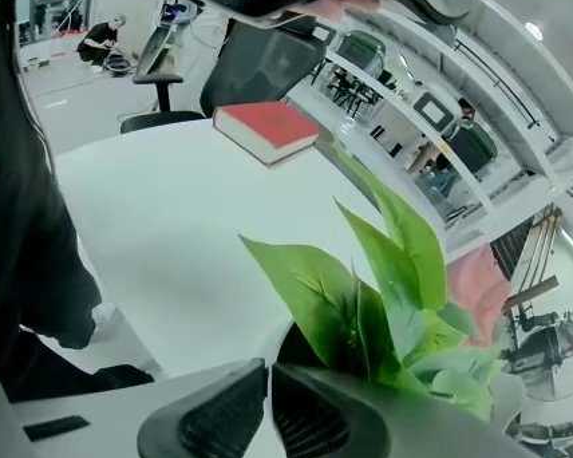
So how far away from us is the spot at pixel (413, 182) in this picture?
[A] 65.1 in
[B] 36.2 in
[A] 65.1 in
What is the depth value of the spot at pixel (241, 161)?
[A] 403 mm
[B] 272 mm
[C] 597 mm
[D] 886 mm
[A] 403 mm
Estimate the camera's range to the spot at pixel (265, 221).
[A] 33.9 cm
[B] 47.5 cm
[A] 33.9 cm
